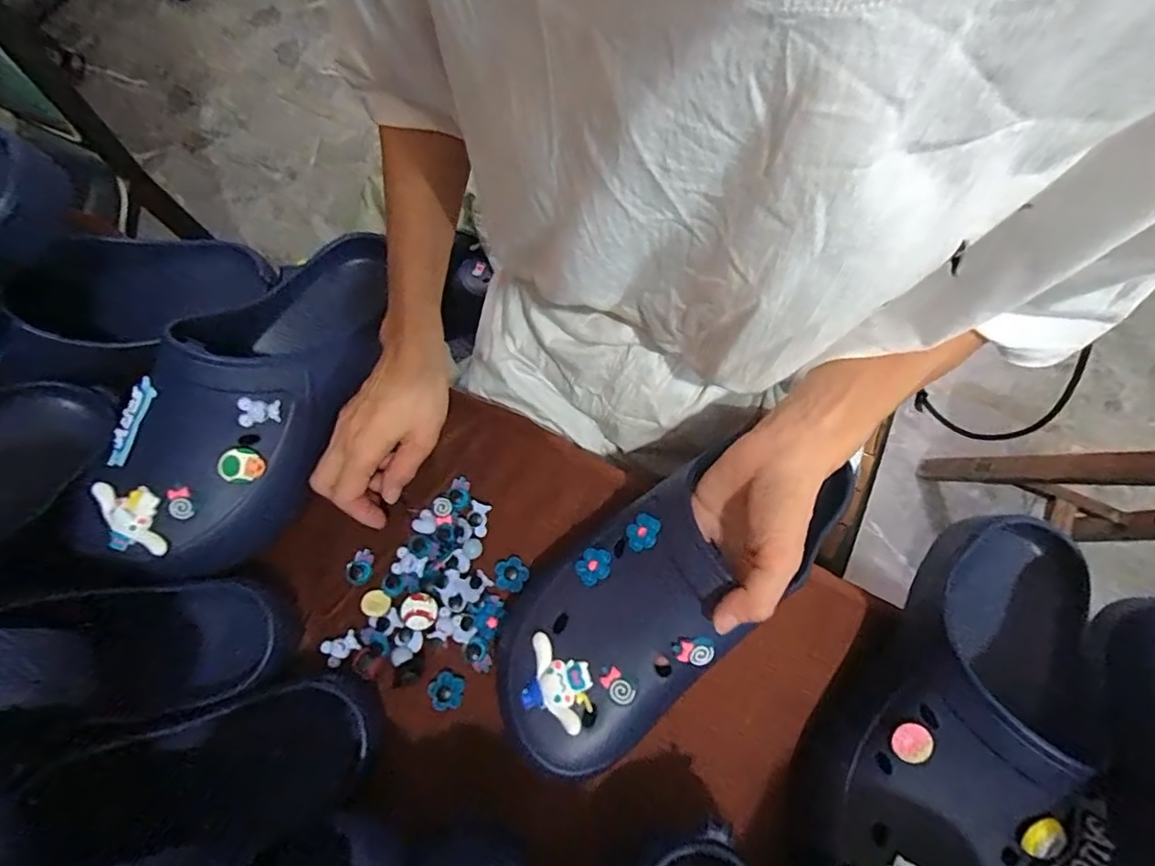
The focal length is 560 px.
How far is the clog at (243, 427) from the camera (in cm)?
40.0
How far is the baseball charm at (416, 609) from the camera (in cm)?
40.8
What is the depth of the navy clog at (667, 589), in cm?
35.4
